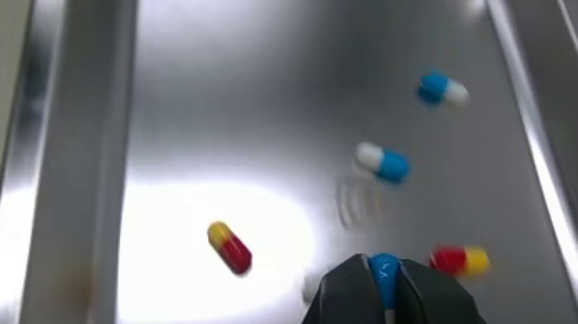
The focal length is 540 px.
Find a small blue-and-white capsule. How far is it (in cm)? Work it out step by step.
Pixel: (437, 88)
Opposite edges: (418, 88), (465, 88)
Size in pixels = 465 - 418 = 47 px
Physical size ≈ 2.0 cm
Depth = focal length * physical size / size in pixels = 540 * 2.0 / 47 = 23.0 cm
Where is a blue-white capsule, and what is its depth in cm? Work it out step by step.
Pixel: (388, 164)
Opposite edges: (356, 153), (407, 173)
Size in pixels = sqrt((407 - 356)^2 + (173 - 153)^2) = 55 px
Physical size ≈ 2.0 cm
Depth = focal length * physical size / size in pixels = 540 * 2.0 / 55 = 19.6 cm
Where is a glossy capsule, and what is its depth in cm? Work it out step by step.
Pixel: (225, 243)
Opposite edges: (210, 224), (247, 269)
Size in pixels = sqrt((247 - 210)^2 + (269 - 224)^2) = 58 px
Physical size ≈ 1.9 cm
Depth = focal length * physical size / size in pixels = 540 * 1.9 / 58 = 17.7 cm
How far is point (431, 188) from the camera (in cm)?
20.2
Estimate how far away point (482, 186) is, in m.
0.207
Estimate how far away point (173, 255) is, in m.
0.173
